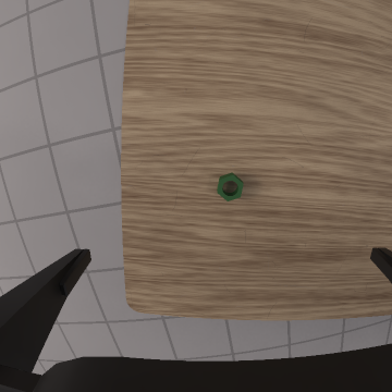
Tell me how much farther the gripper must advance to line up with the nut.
Around 10.3 cm.
